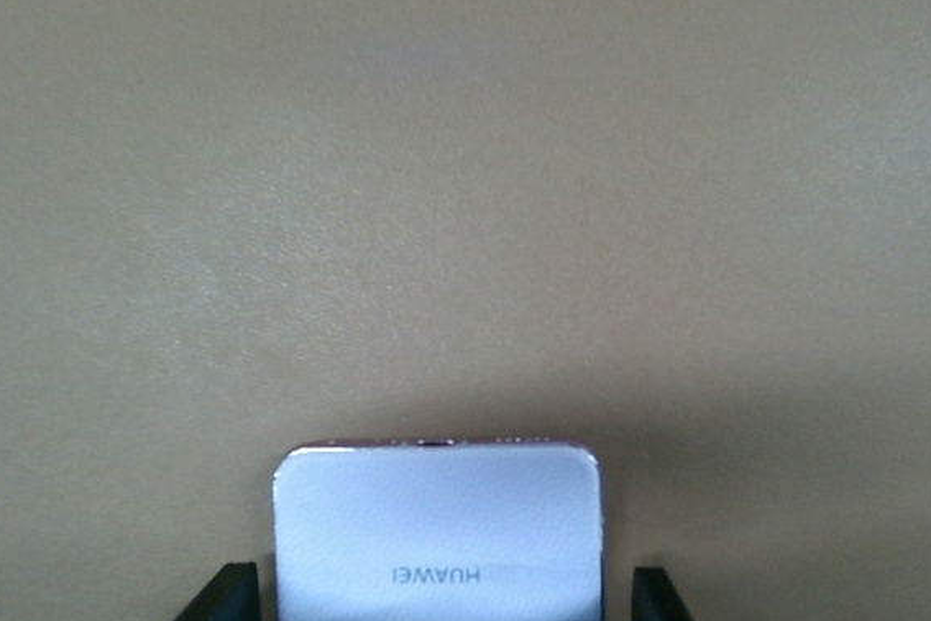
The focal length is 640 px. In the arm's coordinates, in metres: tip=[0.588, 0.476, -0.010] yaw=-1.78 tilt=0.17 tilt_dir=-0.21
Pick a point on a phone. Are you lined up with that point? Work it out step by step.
Phone: at (437, 531)
Where the gripper would land: (453, 583)
Offset right in the image ≈ -0.002 m
Offset up in the image ≈ 0.019 m
Image right, in the arm's axes = (cos(yaw), sin(yaw)) = (cos(-1.78), sin(-1.78)) = (-0.208, -0.978)
Image up, in the arm's axes = (-sin(yaw), cos(yaw)) = (0.978, -0.208)
Move = offset right · image right + offset up · image up = -0.002 · (-0.208, -0.978) + 0.019 · (0.978, -0.208) = (0.019, -0.002) m
Target = tip + move = (0.588, 0.476) + (0.019, -0.002) = (0.607, 0.474) m
Distance to move = √(0.019² + (-0.002)²) = 0.019 m
Lined up (within 0.02 m)? 0.019 < 0.02, so yes
